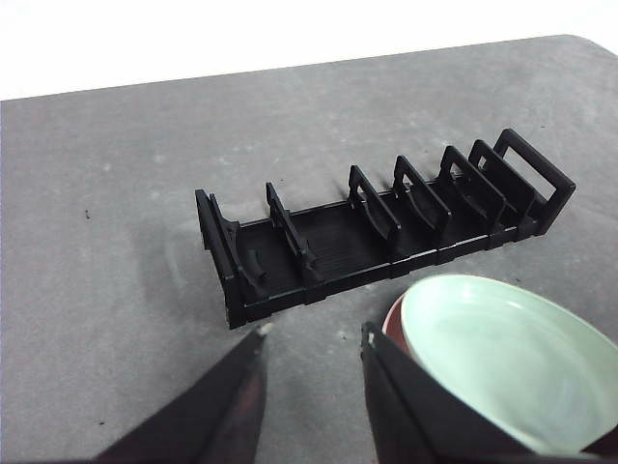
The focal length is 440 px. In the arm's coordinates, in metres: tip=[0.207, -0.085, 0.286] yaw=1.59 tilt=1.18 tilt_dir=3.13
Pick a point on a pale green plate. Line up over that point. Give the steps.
Pale green plate: pixel (526, 362)
Spot straight below the gripper: below the picture
Offset right in the picture ≈ 0.191 m
Offset up in the picture ≈ 0.129 m
Picture right, in the arm's axes = (cos(yaw), sin(yaw)) = (cos(1.59), sin(1.59)) = (-0.019, 1.000)
Picture up, in the arm's axes = (-sin(yaw), cos(yaw)) = (-1.000, -0.019)
Move = offset right * picture right + offset up * picture up = 0.191 * (-0.019, 1.000) + 0.129 * (-1.000, -0.019) = (-0.133, 0.189) m
Target = tip + move = (0.207, -0.085) + (-0.133, 0.189) = (0.074, 0.104) m
Distance to move = sqrt((-0.133)^2 + 0.189^2) = 0.231 m
Already lined up (within 0.02 m)? 0.231 >= 0.02, so no
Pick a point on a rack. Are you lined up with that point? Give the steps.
Rack: pixel (280, 261)
Spot straight below the gripper: below the picture
Offset right in the picture ≈ -0.026 m
Offset up in the picture ≈ 0.257 m
Picture right, in the arm's axes = (cos(yaw), sin(yaw)) = (cos(1.59), sin(1.59)) = (-0.019, 1.000)
Picture up, in the arm's axes = (-sin(yaw), cos(yaw)) = (-1.000, -0.019)
Move = offset right * picture right + offset up * picture up = -0.026 * (-0.019, 1.000) + 0.257 * (-1.000, -0.019) = (-0.257, -0.031) m
Target = tip + move = (0.207, -0.085) + (-0.257, -0.031) = (-0.050, -0.116) m
Distance to move = sqrt((-0.257)^2 + (-0.031)^2) = 0.259 m
Lined up (within 0.02 m)? 0.259 >= 0.02, so no
